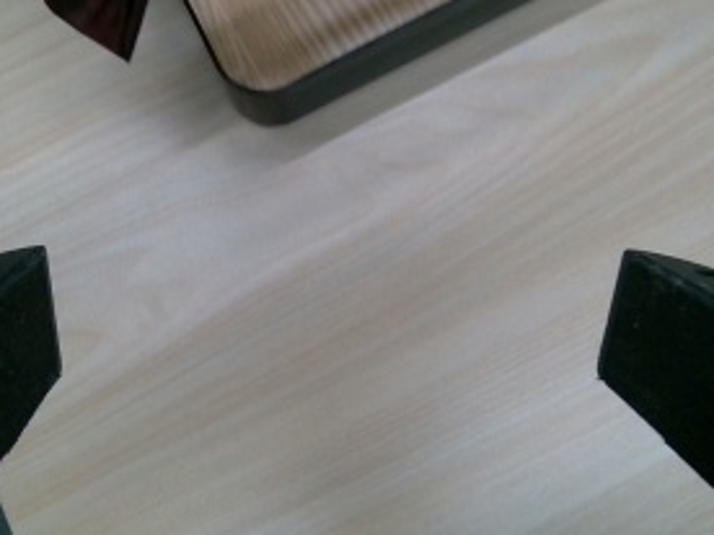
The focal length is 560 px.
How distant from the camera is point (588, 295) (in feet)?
0.701

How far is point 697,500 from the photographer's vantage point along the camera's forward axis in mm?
203

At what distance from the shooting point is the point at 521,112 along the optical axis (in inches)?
8.84

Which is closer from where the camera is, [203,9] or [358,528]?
[358,528]

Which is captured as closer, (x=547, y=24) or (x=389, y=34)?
(x=389, y=34)

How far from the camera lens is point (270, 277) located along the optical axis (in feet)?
0.690

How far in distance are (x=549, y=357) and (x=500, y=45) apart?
122mm

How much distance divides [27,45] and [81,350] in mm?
133

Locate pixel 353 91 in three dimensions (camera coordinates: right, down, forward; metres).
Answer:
(-0.002, -0.069, 0.223)

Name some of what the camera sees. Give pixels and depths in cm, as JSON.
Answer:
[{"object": "bow", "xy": [97, 1], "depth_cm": 16.7}]

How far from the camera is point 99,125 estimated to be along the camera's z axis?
0.218 m

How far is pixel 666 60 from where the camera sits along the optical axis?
0.753ft

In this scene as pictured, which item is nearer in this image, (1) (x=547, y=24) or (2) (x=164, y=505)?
(2) (x=164, y=505)

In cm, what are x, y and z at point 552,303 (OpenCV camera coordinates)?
(7.0, 1.3, 21.3)

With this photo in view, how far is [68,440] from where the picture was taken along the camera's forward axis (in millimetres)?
197

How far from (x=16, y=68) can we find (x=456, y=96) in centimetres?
18.2

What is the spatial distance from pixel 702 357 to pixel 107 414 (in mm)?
187

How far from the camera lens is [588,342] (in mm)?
211
